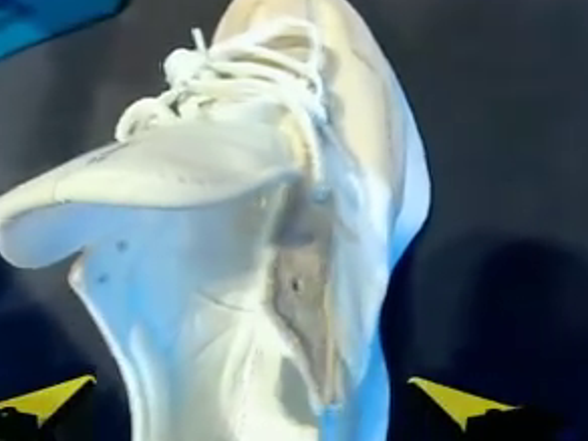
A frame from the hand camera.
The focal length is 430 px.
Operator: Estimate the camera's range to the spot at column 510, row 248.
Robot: Approximately 0.186 metres.
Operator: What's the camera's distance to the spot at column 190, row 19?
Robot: Approximately 0.294 metres.
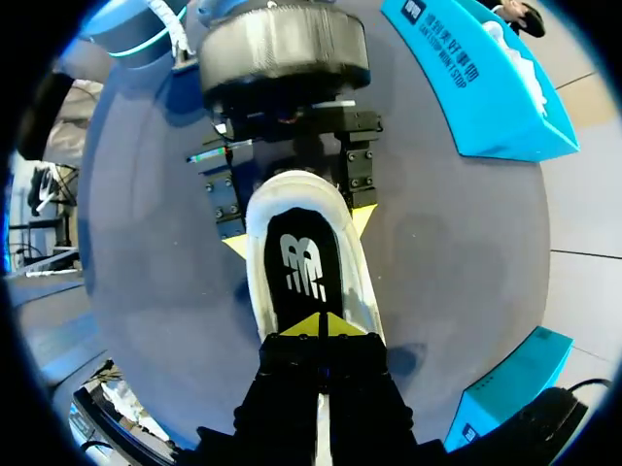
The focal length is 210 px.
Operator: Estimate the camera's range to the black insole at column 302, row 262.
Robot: Approximately 0.160 metres.
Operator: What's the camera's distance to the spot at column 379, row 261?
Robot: Approximately 0.207 metres.
